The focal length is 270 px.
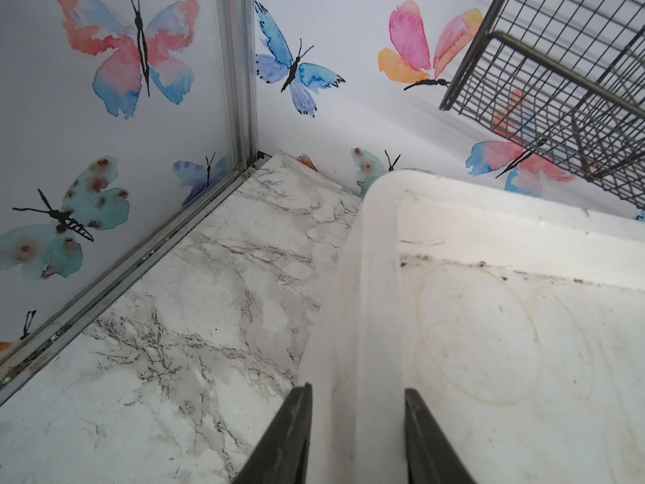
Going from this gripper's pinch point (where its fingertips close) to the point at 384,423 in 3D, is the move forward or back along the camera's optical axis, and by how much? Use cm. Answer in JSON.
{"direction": "back", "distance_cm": 2.4}

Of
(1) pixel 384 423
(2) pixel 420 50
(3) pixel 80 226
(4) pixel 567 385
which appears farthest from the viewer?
(3) pixel 80 226

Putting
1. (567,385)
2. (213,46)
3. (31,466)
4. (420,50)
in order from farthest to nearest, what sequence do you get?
1. (213,46)
2. (420,50)
3. (31,466)
4. (567,385)

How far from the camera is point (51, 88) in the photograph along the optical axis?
271mm

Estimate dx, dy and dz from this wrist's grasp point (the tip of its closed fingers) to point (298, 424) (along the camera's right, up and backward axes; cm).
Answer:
(-1.7, 0.2, 1.5)

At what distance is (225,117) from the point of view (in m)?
0.46

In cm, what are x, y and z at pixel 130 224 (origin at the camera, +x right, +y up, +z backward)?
(-25.7, 2.2, -40.0)

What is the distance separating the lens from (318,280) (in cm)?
38.8

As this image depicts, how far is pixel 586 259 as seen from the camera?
132 mm

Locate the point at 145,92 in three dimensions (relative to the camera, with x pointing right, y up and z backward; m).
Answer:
(-0.202, 0.162, -0.341)

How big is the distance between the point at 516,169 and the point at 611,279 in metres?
0.26

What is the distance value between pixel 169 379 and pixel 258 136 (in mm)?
381

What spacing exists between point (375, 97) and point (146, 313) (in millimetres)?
382

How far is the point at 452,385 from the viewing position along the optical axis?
107mm

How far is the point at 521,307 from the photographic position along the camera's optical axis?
13.0cm

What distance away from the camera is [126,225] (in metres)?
0.40

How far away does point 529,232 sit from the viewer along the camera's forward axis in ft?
0.40

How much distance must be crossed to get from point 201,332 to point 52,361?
13.1cm

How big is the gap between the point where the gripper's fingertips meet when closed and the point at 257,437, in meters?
0.24

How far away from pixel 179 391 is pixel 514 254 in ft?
1.07

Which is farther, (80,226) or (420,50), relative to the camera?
(80,226)

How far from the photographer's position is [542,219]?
117mm

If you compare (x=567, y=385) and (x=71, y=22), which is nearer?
(x=567, y=385)

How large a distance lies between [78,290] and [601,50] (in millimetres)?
621

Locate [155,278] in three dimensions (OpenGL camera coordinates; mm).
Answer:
(-201, -42, -354)

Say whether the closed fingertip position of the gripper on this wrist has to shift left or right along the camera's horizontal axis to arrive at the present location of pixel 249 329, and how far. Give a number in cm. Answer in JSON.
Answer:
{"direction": "left", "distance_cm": 9.6}
